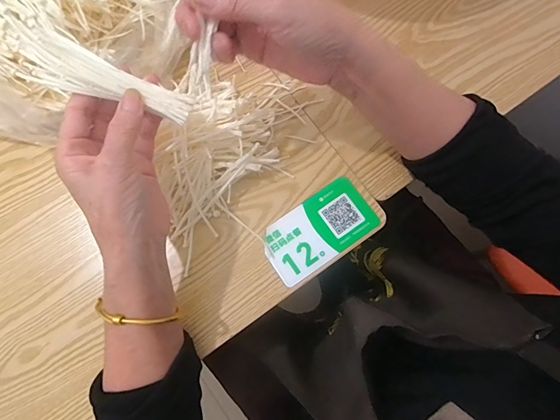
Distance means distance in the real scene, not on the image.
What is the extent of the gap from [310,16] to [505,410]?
0.265 metres

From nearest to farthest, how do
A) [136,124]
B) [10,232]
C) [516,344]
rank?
[516,344] < [136,124] < [10,232]

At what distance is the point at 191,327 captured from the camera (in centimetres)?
33.9

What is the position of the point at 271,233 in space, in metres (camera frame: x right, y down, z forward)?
(-0.009, 0.023, 0.357)

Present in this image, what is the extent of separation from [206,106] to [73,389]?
0.279 metres

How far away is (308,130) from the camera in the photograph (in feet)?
1.254

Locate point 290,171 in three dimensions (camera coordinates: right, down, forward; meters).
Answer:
(0.010, -0.038, 0.372)

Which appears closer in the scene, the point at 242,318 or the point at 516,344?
the point at 516,344

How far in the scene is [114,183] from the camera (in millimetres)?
245

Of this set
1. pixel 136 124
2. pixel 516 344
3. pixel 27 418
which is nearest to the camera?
pixel 516 344

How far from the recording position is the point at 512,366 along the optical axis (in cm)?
22.4

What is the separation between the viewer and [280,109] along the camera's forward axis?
1.261 feet

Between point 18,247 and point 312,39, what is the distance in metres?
0.338

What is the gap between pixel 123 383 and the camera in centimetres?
27.1

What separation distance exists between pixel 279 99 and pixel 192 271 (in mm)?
196

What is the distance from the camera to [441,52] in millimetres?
402

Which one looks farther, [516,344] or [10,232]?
[10,232]

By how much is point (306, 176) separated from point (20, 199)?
29.1 centimetres

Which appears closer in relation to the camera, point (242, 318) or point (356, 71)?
point (356, 71)

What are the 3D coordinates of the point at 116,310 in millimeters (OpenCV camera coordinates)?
(-115, 71, 263)

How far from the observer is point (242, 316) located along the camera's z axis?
34.3 centimetres

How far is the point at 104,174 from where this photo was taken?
246mm

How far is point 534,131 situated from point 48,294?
0.941 m
